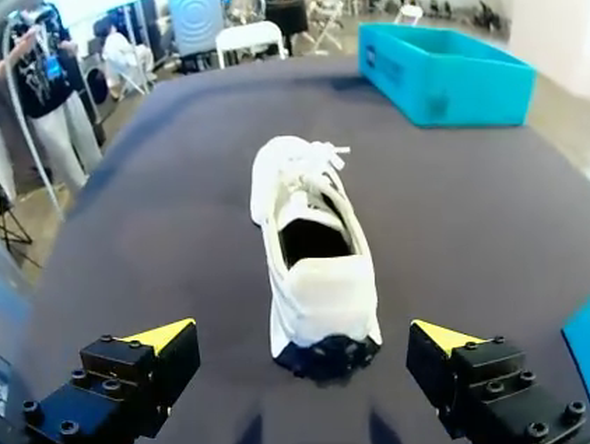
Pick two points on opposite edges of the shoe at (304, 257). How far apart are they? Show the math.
Real span ≈ 7.7 cm
Edge pixels: (268, 263), (369, 247)
Span in pixels = √((369 - 268)² + (263 - 247)²) = 102 px
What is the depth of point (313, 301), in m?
0.16
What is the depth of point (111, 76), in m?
2.90
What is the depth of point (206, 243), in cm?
33.0
